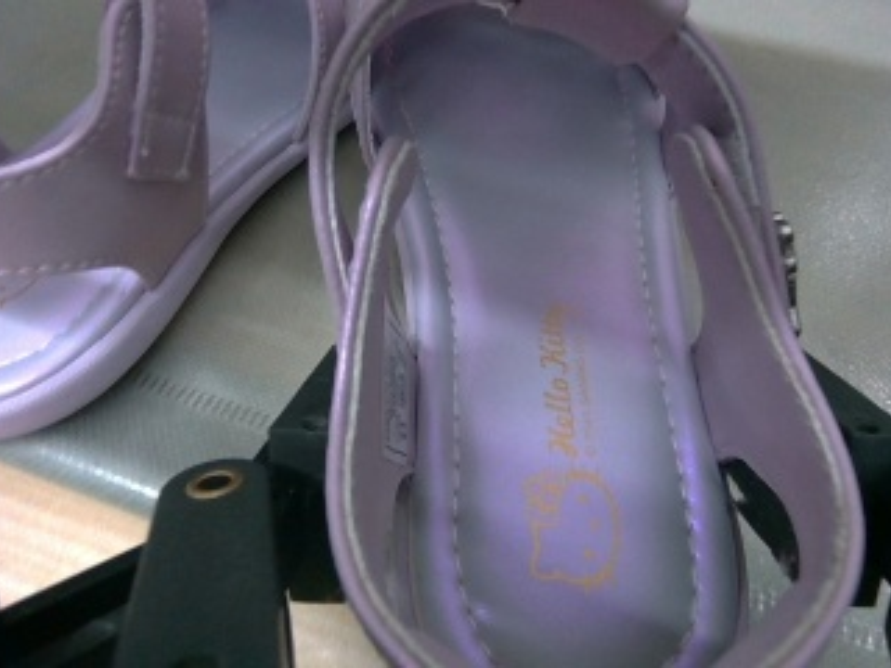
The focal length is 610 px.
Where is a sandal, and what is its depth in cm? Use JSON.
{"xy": [549, 402], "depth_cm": 9.3}
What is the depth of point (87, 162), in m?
0.092
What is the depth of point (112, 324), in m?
0.119
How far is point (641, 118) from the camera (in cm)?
10.8
